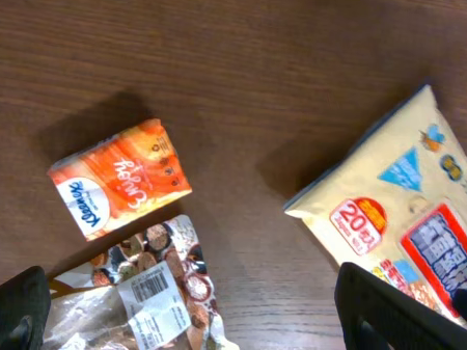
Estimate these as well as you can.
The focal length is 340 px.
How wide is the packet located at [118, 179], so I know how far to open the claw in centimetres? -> Measured across, the packet located at [118, 179] comes to 5.2 cm.
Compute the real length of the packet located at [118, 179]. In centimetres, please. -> In real life, the packet located at [118, 179] is about 7.3 cm long.
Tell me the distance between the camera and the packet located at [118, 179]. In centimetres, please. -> The distance from the camera to the packet located at [118, 179] is 20.7 cm.
